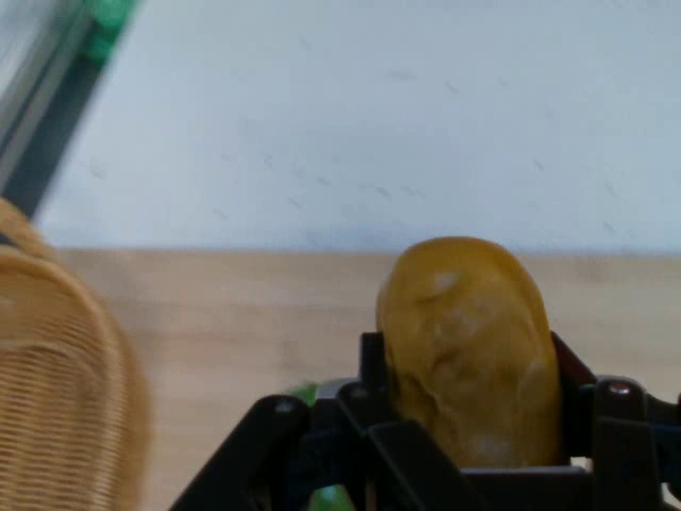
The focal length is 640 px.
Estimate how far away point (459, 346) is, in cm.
14.9
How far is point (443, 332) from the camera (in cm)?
15.1
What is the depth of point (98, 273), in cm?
51.3
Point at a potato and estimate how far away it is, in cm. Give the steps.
Location: (468, 356)
Edge pixels: (393, 375), (552, 338)
Span in the image = √((552 - 393)² + (375 - 338)²) = 163 px
Physical span ≈ 4.0 cm
Distance = focal length · physical span / span in the image = 640 · 4.0 / 163 = 15.7 cm
